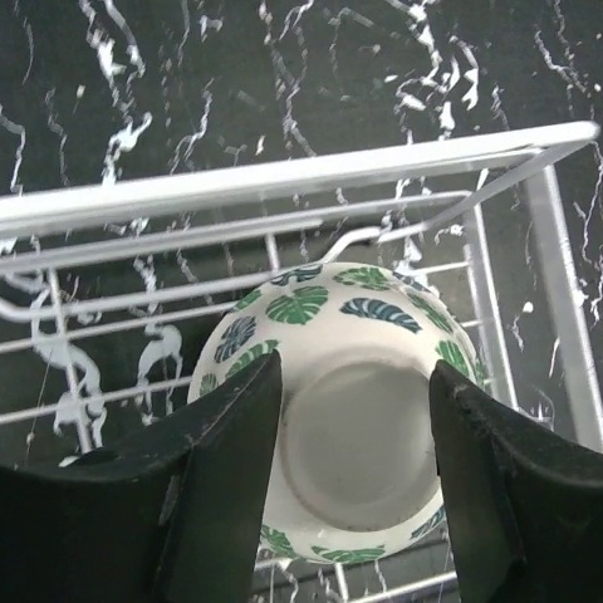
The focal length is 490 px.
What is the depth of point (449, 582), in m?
0.255
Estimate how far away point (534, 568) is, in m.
0.062
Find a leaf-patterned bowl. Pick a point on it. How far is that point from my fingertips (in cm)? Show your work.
Where the fingertips would meet: at (353, 367), depth ~ 14.9 cm
Leaf-patterned bowl: at (361, 333), depth ~ 14.2 cm
Forward = object depth - fingertip depth = 14.2 - 14.9 = -0.7 cm
Right of the fingertips ~ 0.2 cm
Down from the fingertips ~ -1.1 cm
Straight-line distance = sqrt(forward**2 + right**2 + down**2) = sqrt((-0.7)**2 + 0.2**2 + (-1.1)**2) = 1.3 cm
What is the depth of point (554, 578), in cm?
5.8
